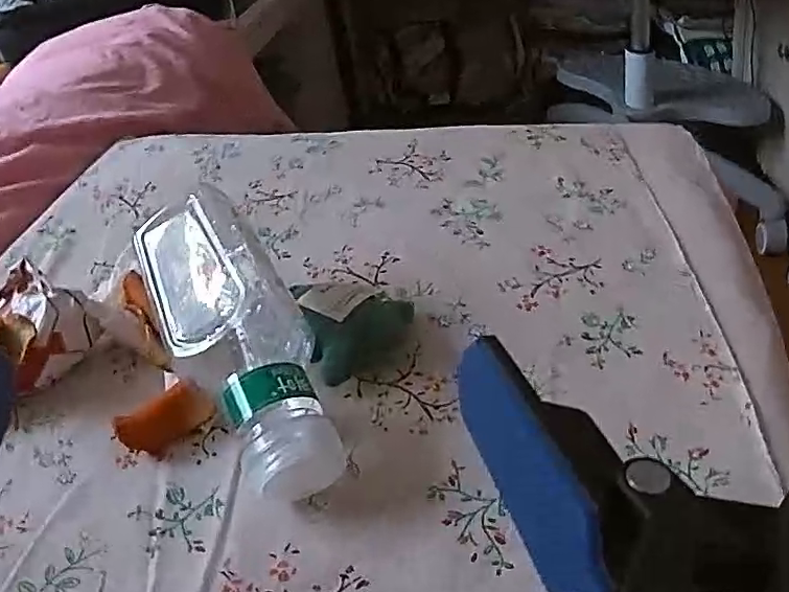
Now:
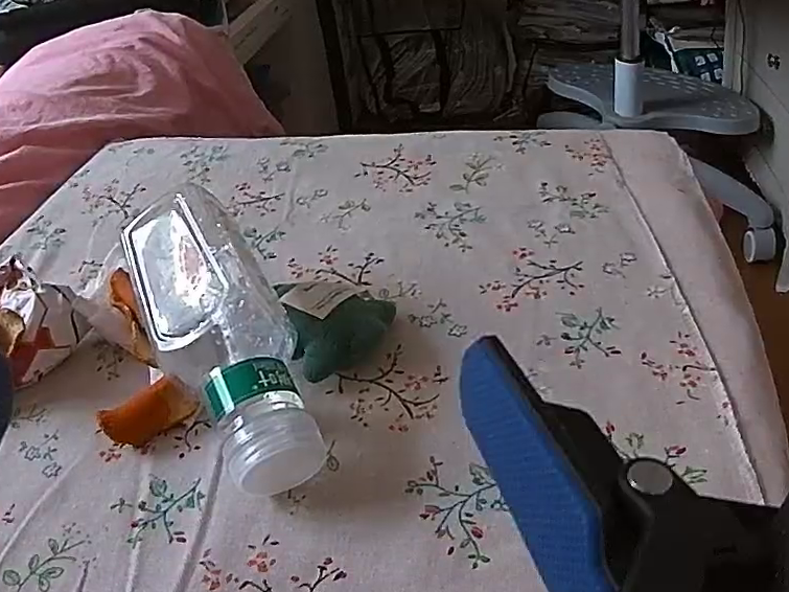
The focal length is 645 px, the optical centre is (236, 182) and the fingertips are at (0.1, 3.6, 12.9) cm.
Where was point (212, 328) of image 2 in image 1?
[229, 333]
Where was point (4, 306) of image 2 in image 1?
[15, 311]
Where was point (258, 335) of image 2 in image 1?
[275, 338]
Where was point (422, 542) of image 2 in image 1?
[445, 549]
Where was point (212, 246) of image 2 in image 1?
[227, 247]
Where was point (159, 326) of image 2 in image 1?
[174, 331]
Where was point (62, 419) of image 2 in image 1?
[76, 425]
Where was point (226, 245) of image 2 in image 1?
[240, 246]
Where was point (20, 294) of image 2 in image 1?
[31, 298]
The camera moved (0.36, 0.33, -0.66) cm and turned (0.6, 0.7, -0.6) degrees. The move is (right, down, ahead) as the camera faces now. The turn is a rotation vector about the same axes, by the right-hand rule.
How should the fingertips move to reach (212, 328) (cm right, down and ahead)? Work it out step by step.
Match in image 1: (229, 333)
Lens distortion: small
Corrected for the turn = (229, 333) rotated by (-0.6, -0.7, 0.6) degrees = (219, 340)
Shift in y = 340 - 328 = 12 px
Pixels from centre = 340 - 182 = 158 px
Depth = (focal length * move down - pixels from centre * move ahead) / shift = (645 * 0.33 - 158 * (-0.66)) / 12 = (212.85 - (-104.28)) / 12 = 317.13 / 12 = 26.4 cm
Right of the camera = (x - centre x) * depth / focal length = (212 - 236) * 26.4 / 645 = -1.0 cm
Down from the camera = (y - centre y) * depth / focal length = (328 - 182) * 26.4 / 645 = 6.0 cm
Offset = (right, down, depth) - fingertips = (-1.0, 6.0, 26.4) - (0.1, 3.6, 12.9) = (-1.1, 2.4, 13.5) cm
If I closed now, would that point be between the fingertips? no
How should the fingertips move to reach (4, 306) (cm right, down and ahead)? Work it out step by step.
Match in image 1: (15, 311)
Lens distortion: too large to triangulate
Depth ~ 34.4 cm
Right of the camera ~ -13.1 cm
Down from the camera ~ 7.1 cm
Offset = (right, down, depth) - fingertips = (-13.1, 7.1, 34.4) - (0.1, 3.6, 12.9) = (-13.2, 3.5, 21.5) cm
If I closed now, would that point be between the fingertips? no
